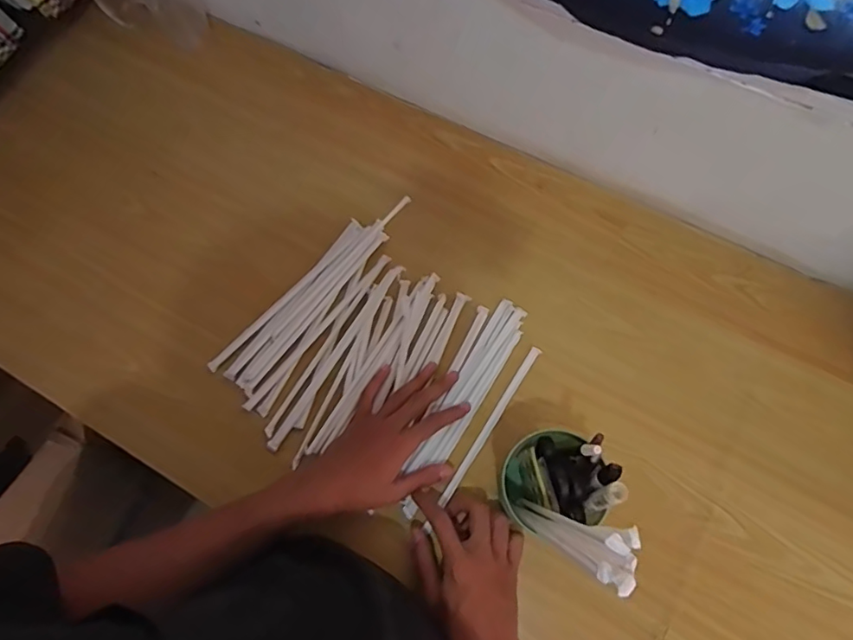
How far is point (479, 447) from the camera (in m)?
0.576
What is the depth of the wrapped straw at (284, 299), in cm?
63.3
